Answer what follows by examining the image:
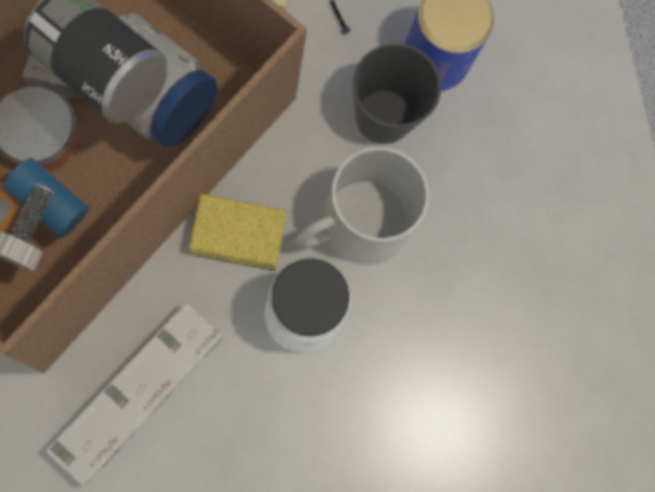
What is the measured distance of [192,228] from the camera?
0.962 m

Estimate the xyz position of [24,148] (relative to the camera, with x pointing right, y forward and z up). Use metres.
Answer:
(-0.297, 0.959, 0.096)

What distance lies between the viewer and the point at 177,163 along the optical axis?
832 millimetres

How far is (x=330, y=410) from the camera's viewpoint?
3.174 feet

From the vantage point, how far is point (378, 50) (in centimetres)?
96.1

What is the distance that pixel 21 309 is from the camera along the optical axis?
0.959 m

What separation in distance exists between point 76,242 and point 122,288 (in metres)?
0.066

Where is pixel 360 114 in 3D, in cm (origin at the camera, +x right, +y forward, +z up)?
(3.2, 96.3, 12.9)

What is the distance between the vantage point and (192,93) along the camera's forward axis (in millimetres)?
897

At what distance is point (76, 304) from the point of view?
0.867m

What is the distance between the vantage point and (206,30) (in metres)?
1.038

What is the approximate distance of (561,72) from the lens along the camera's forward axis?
106.8cm

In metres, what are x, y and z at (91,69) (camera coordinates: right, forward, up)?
(-0.195, 0.811, 0.146)
